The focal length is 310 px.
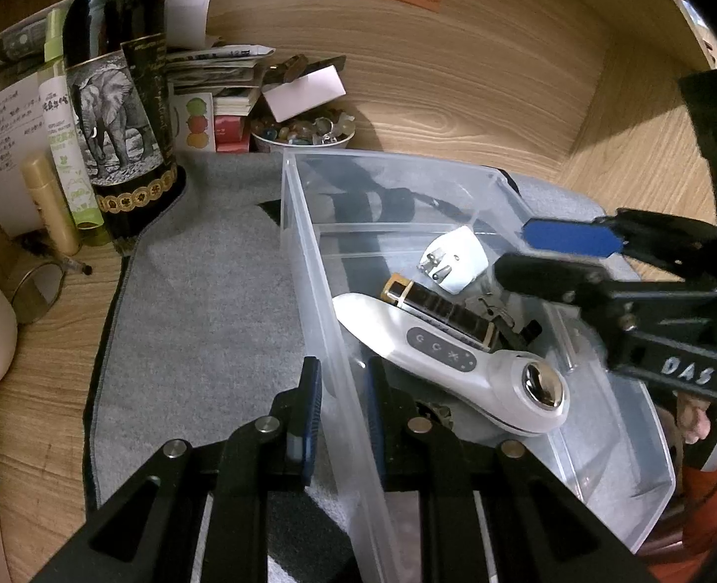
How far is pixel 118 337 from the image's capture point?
0.14 m

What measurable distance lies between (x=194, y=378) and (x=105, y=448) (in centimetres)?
7.0

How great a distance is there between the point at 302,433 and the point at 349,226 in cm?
16.4

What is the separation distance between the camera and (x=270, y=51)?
0.576 feet

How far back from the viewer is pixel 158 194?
0.553ft

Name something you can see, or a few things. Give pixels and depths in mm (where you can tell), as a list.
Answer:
- clear plastic bin (300, 267)
- dark wine bottle (121, 118): 113 mm
- white plug adapter (458, 259): 194 mm
- black-and-gold lighter (438, 307): 184 mm
- grey mat (205, 292): 177 mm
- green tube (64, 138)

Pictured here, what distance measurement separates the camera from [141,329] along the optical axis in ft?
0.49

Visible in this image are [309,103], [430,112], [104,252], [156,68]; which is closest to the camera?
[156,68]

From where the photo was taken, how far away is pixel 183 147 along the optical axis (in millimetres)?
210

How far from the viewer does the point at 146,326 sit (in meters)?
0.15

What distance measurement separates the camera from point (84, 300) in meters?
0.16

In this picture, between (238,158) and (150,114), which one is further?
(238,158)

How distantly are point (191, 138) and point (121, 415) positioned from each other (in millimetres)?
217

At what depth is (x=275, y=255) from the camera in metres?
0.21

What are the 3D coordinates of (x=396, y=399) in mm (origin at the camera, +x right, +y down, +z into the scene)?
(12, 33, 90)

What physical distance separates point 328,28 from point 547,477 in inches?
15.17

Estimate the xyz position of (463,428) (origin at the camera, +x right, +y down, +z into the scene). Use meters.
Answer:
(0.060, 0.077, 0.153)

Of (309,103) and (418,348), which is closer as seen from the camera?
(418,348)
